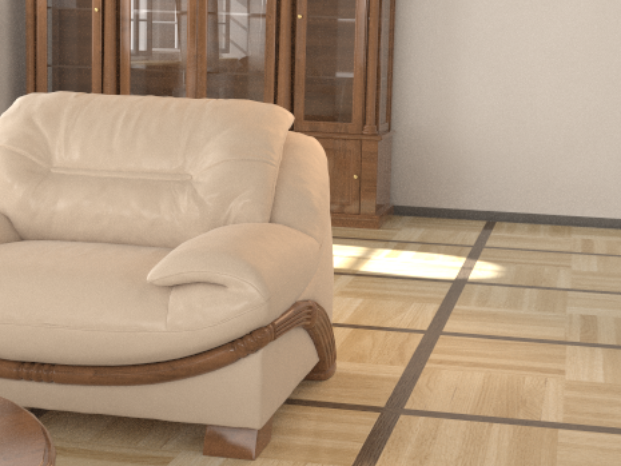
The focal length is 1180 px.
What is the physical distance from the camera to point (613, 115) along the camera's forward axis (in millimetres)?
7166

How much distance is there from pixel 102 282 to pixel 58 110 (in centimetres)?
90

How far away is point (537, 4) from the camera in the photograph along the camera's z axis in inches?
282

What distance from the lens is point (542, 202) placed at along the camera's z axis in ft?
24.1

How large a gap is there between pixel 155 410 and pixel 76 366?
0.80ft

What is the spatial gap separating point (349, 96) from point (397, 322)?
100.0 inches

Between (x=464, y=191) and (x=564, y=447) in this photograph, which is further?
(x=464, y=191)

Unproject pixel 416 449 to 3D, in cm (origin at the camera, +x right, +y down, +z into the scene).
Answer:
(29, 59, 325)

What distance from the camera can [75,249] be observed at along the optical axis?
11.3 feet

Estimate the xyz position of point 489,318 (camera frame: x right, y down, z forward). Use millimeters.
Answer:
(730, 348, 4803)

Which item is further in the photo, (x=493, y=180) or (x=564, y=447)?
(x=493, y=180)

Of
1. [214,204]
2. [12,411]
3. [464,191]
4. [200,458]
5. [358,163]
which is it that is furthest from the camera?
[464,191]

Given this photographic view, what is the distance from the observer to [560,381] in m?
3.93

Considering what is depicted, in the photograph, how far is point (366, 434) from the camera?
3366mm

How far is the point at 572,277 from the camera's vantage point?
224 inches

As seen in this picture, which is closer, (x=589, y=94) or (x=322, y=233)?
(x=322, y=233)

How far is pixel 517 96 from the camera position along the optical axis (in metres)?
7.28

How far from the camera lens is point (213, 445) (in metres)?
3.17

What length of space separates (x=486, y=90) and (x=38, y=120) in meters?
4.03

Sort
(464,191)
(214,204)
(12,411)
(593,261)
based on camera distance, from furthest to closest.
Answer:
(464,191), (593,261), (214,204), (12,411)

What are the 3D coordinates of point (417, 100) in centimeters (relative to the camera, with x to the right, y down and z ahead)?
(67, -83, 742)

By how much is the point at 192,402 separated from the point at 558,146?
15.1 feet

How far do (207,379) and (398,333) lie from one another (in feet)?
4.92
